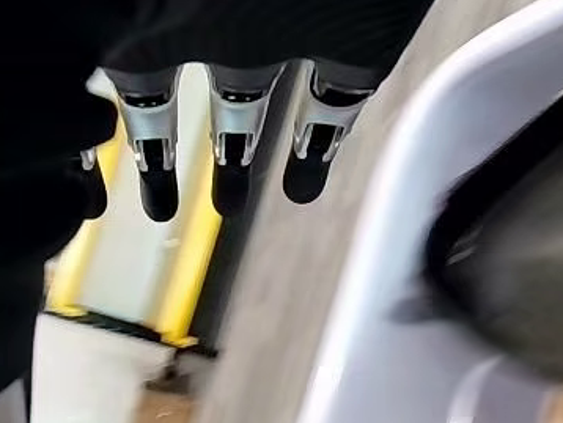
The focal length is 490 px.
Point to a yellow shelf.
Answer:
[167, 242]

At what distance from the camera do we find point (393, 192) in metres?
0.27

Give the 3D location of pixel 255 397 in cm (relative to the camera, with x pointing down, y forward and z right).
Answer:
(43.5, 112.3, -5.7)

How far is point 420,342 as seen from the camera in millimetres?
266

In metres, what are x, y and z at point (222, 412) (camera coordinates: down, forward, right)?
(0.518, 1.217, -0.148)

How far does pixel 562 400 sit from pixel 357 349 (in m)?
0.09

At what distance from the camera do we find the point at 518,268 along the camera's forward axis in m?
0.20

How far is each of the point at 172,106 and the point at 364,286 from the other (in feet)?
0.51

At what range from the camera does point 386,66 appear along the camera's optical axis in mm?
102

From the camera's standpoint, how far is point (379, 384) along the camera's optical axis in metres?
0.26

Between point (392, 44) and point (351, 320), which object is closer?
point (392, 44)

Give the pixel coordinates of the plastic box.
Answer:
(389, 329)

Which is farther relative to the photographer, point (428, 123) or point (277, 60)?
point (428, 123)

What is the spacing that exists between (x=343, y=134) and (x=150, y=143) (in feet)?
0.19

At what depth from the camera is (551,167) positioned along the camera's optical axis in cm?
20.2

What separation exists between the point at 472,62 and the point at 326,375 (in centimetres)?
17.0

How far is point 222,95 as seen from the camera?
0.470ft

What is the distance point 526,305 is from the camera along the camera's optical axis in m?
0.19
